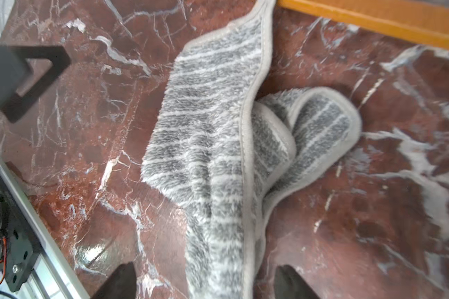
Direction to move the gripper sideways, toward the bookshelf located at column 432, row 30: right.
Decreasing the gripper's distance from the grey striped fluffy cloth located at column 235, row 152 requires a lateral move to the right.
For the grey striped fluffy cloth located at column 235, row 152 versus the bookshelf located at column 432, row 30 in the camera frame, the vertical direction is down.
